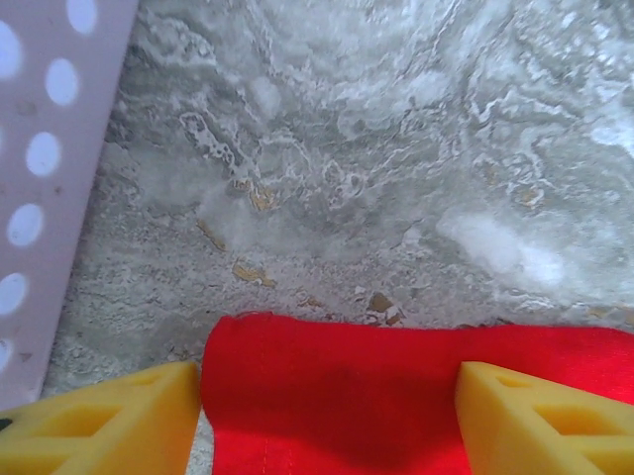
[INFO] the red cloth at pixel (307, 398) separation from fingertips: 7 mm
